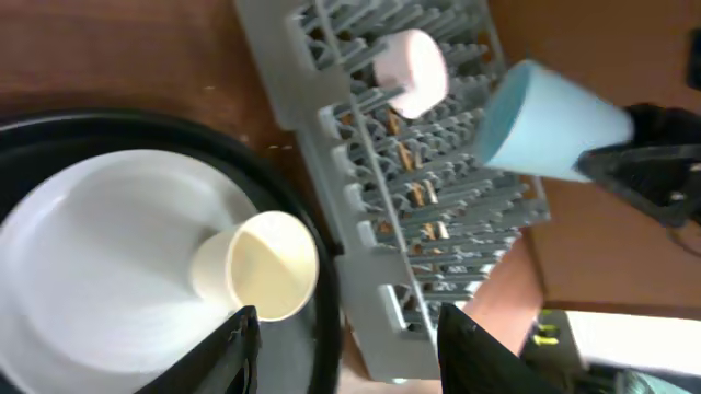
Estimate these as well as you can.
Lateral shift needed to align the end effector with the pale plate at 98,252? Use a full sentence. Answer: The TCP must translate sideways to align with the pale plate at 98,252, by 17.9 centimeters to the left.
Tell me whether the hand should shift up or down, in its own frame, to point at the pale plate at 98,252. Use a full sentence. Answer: For pointing at the pale plate at 98,252, the required vertical shift in the gripper frame is down.
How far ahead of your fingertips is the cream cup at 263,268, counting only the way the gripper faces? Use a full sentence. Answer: In the pointing direction, the distance still to close between the jaws and the cream cup at 263,268 is 17.7 centimeters.
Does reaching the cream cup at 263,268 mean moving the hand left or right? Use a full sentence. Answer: The side of the gripper that the cream cup at 263,268 is on is the left.
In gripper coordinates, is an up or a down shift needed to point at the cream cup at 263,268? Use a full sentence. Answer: For pointing at the cream cup at 263,268, the required vertical shift in the gripper's frame is down.
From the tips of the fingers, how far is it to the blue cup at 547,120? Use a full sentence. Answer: The gap from the gripper tips to the blue cup at 547,120 is around 21.0 centimeters.
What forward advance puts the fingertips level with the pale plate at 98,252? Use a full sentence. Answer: For the fingertips to be even with the pale plate at 98,252, the arm must advance 13.6 centimeters.
